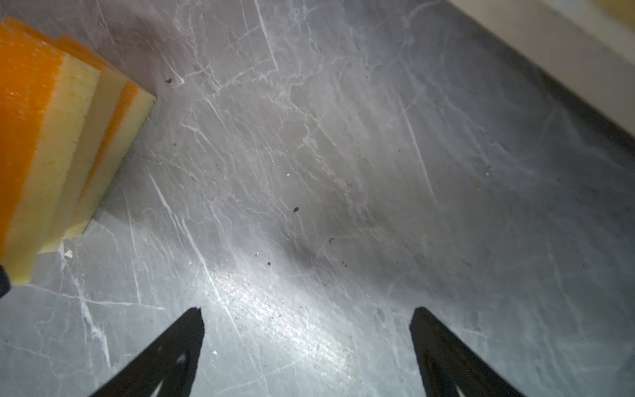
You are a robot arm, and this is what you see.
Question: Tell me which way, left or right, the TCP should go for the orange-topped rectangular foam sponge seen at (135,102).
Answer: left

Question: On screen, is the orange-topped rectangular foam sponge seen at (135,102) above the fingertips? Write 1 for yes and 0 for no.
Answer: 1

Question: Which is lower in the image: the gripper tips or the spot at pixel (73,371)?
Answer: the spot at pixel (73,371)

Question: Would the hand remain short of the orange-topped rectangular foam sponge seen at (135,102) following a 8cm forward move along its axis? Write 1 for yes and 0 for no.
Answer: 1

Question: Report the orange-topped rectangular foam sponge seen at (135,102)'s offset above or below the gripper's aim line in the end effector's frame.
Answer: up by 7.1cm

